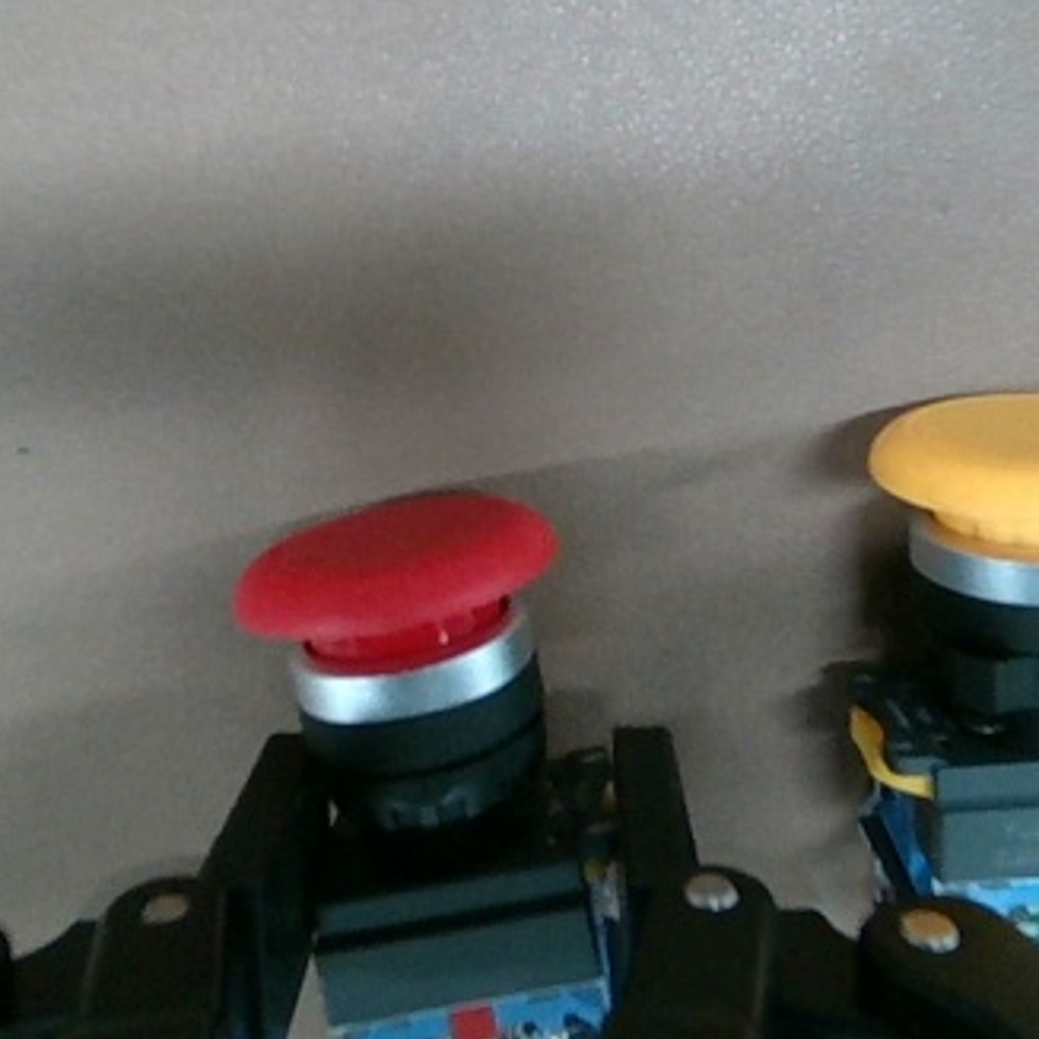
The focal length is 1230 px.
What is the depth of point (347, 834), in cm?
14.8
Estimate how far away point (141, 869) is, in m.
0.18
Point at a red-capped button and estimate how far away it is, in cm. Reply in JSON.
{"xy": [401, 583], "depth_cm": 14.1}
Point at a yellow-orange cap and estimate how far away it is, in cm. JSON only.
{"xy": [1024, 471], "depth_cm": 14.3}
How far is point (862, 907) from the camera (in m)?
0.18
